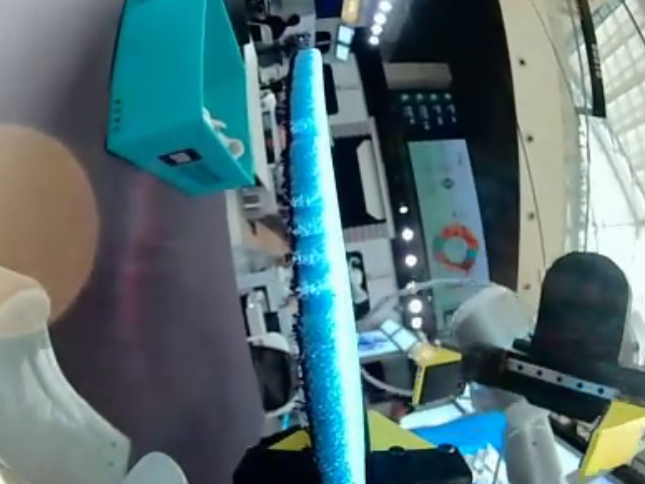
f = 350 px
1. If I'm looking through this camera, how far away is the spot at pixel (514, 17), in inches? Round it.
about 178 inches
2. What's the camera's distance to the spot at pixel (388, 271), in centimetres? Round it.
about 653 centimetres
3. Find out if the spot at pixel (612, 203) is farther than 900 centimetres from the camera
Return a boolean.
false
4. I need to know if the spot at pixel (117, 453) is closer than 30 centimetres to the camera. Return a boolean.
true
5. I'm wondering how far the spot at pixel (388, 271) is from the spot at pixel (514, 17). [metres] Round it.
about 5.36 metres
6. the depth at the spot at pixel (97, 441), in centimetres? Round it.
about 15 centimetres
